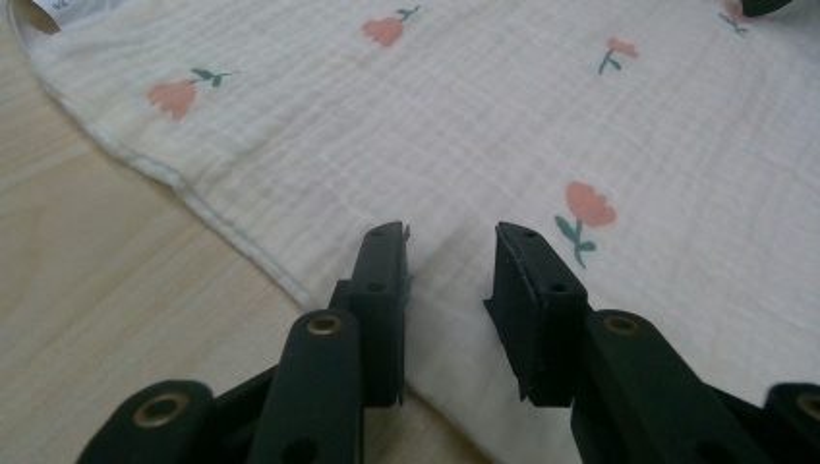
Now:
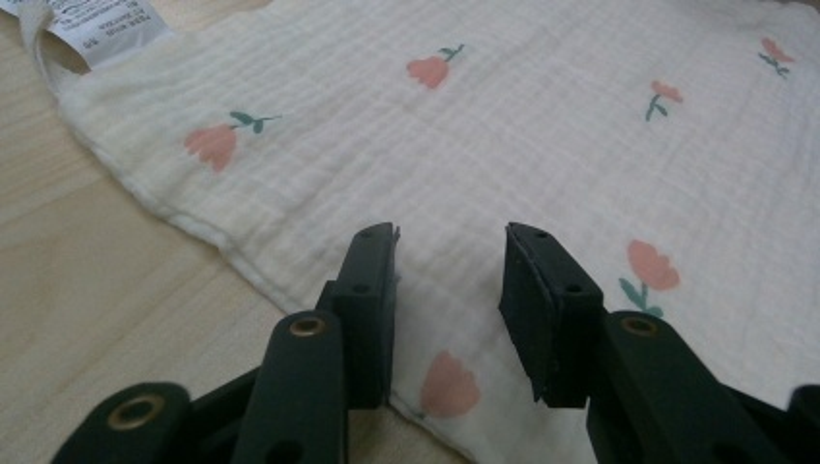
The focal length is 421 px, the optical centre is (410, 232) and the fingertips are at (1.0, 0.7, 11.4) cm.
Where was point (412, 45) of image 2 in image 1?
[371, 7]
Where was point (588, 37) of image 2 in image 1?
out of view
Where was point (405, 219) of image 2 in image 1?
[352, 162]
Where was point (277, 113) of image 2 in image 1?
[236, 69]
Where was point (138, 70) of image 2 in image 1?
[106, 31]
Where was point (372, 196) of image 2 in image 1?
[321, 142]
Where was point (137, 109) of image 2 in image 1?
[103, 64]
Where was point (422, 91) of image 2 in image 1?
[376, 49]
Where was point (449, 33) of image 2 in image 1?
out of view
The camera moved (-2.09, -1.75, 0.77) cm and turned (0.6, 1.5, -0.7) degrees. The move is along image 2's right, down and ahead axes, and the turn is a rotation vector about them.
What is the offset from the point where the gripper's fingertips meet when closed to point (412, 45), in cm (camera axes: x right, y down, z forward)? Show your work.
Match in image 1: (371, 7)
Lens distortion: small
Corrected for the turn = (371, 7) rotated by (-0.6, -1.5, 0.7) degrees = (363, 12)
Parallax in x = 363 - 412 = -49 px
Pixels from centre = 363 - 410 = -47 px
Depth = (focal length · move right - pixels from centre · move ahead) / parallax = (421 · (-2.09) - (-47) · 0.77) / (-49) = (-879.89 - (-36.19)) / (-49) = -843.7 / (-49) = 17.2 cm
Right of the camera = (x - centre x) · depth / focal length = (412 - 410) · 17.2 / 421 = 0.1 cm
Down from the camera = (y - centre y) · depth / focal length = (45 - 232) · 17.2 / 421 = -7.6 cm
Offset = (right, down, depth) - fingertips = (0.1, -7.6, 17.2) - (1.0, 0.7, 11.4) = (-0.9, -8.3, 5.8) cm
Between the fingers? no
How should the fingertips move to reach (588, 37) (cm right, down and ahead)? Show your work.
Match in image 1: out of view, so can't triangulate
Depth by eye ≈ 18.7 cm
Right of the camera = (x - centre x) · depth / focal length = (588 - 410) · 18.7 / 421 = 7.9 cm
Down from the camera = (y - centre y) · depth / focal length = (37 - 232) · 18.7 / 421 = -8.7 cm
Offset = (right, down, depth) - fingertips = (7.9, -8.7, 18.7) - (1.0, 0.7, 11.4) = (6.9, -9.4, 7.3) cm
Between the fingers? no
